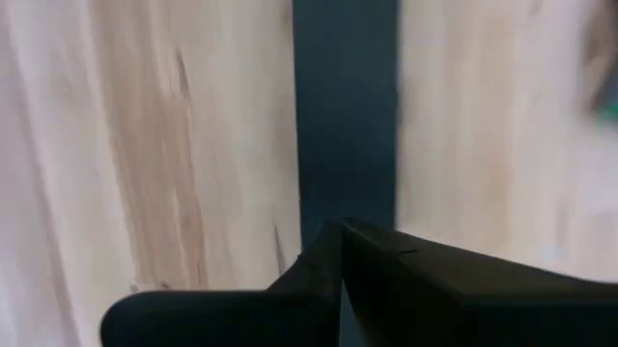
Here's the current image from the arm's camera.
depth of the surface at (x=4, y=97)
201 millimetres.
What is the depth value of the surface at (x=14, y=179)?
210 millimetres.
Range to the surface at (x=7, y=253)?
218 millimetres.
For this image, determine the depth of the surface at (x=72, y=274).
221 millimetres.
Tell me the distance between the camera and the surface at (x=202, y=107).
202 millimetres.
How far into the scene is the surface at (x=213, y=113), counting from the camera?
202 millimetres.
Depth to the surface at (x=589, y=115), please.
201 millimetres.
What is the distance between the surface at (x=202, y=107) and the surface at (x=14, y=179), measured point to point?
139 millimetres.
